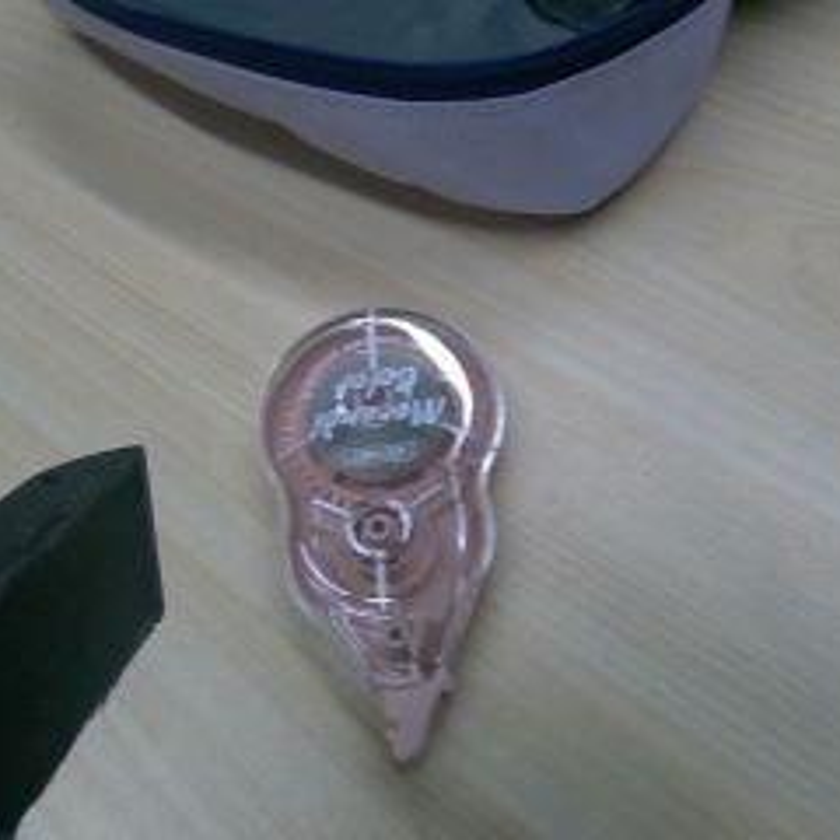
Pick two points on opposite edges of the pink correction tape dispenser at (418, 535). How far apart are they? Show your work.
True size: about 4.1 cm
Opposite edges: (286, 525), (492, 541)
Size in the image = sqrt((492 - 286)^2 + (541 - 525)^2) = 207 px
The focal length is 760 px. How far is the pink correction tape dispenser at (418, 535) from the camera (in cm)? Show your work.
Depth = focal length * true size / size in the image = 760 * 4.1 / 207 = 15.1 cm
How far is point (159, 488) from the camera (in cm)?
16.6
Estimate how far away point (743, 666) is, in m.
0.138
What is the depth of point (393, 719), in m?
0.130
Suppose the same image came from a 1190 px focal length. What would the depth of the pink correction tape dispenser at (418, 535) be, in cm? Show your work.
Depth = focal length * true size / size in the image = 1190 * 4.1 / 207 = 23.6 cm
